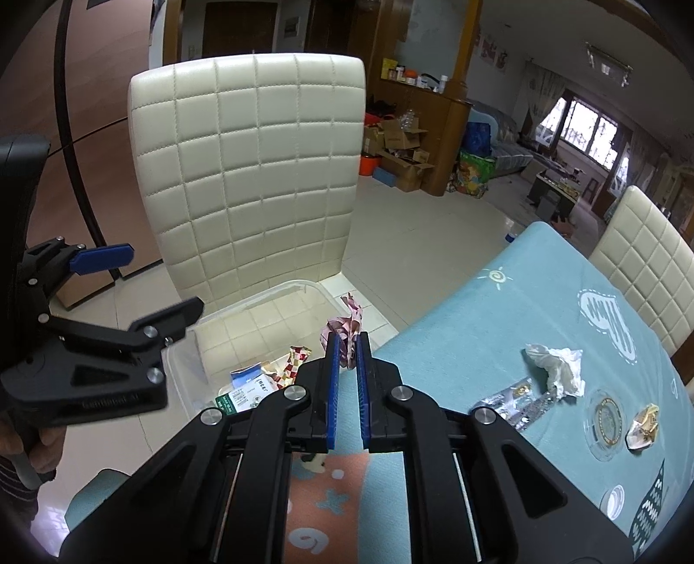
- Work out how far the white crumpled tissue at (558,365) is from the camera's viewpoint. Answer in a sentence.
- The white crumpled tissue at (558,365) lies at roughly 16.6 cm from the camera.
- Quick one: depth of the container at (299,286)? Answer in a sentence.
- Along the camera's viewing axis, the container at (299,286) is 43.6 cm out.
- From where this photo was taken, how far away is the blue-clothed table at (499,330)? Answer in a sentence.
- The camera sees the blue-clothed table at (499,330) at a depth of 22.7 cm.
